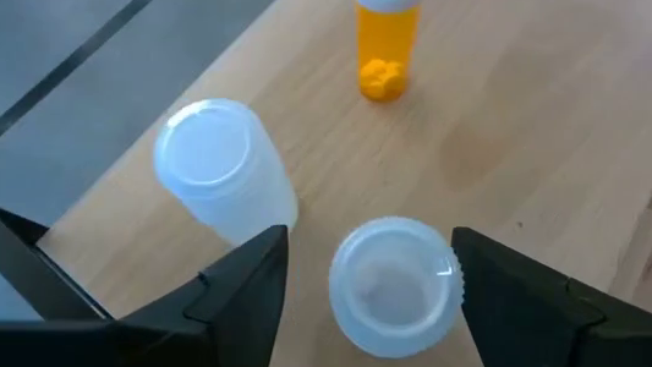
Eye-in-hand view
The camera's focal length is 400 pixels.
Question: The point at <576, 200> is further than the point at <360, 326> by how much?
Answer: 63 mm

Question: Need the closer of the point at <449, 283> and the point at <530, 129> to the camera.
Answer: the point at <449, 283>

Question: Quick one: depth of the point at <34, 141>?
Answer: 1435 mm

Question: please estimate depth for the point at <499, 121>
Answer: 170 mm

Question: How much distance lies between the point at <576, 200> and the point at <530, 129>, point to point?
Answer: 35 mm

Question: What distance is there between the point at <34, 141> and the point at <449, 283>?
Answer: 1723 mm

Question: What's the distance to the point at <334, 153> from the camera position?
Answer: 172 mm

